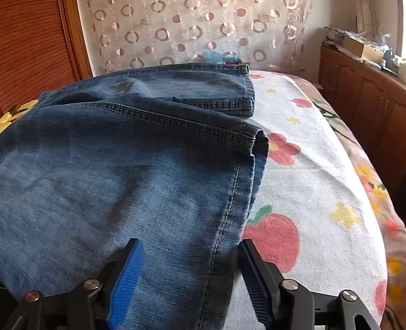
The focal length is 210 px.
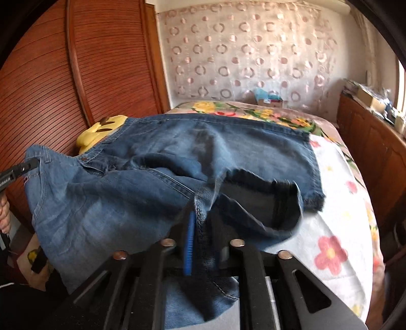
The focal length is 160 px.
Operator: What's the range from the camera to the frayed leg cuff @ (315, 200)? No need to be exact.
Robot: That's 160 millimetres.
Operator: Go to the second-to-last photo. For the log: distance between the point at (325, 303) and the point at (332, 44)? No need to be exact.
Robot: Straight line: 2133 millimetres.
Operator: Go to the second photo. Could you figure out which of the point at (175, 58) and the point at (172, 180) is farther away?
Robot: The point at (175, 58) is more distant.
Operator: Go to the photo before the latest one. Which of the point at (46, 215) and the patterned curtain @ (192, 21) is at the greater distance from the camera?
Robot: The patterned curtain @ (192, 21) is the farther one.
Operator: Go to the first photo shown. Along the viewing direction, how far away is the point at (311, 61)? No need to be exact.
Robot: Estimated at 1738 millimetres.
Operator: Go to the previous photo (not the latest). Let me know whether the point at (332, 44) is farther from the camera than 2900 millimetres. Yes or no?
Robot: no
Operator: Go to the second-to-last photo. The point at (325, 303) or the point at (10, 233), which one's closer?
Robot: That's the point at (325, 303).
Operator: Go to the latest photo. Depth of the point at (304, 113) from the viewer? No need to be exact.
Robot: The camera is 1113 millimetres from the point at (304, 113).
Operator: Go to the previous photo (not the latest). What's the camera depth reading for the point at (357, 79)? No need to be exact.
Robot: Its depth is about 1164 millimetres.
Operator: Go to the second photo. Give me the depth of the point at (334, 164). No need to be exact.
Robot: About 211 millimetres.
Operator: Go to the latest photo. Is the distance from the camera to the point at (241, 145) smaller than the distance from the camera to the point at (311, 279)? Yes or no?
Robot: no
